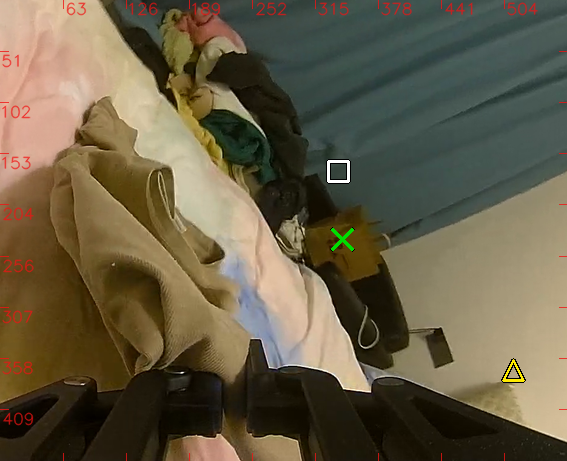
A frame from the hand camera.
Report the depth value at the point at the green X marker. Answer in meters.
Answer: 1.94
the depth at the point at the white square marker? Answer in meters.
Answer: 1.99
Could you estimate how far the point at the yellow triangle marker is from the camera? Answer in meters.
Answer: 1.67
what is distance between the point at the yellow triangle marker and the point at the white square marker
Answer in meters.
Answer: 1.17
